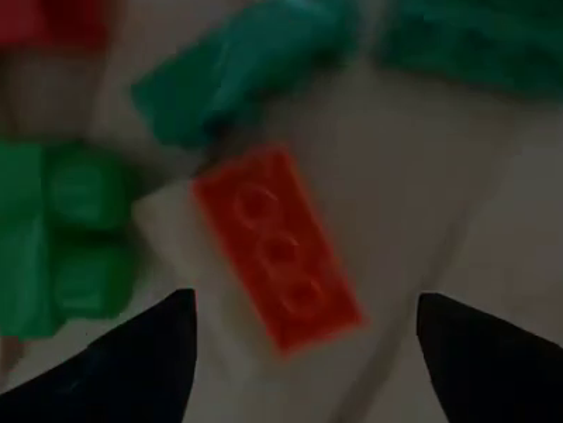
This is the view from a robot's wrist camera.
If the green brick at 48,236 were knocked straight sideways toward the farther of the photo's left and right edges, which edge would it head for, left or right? Right.
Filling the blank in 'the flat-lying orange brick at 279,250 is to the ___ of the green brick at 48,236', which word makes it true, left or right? Right.
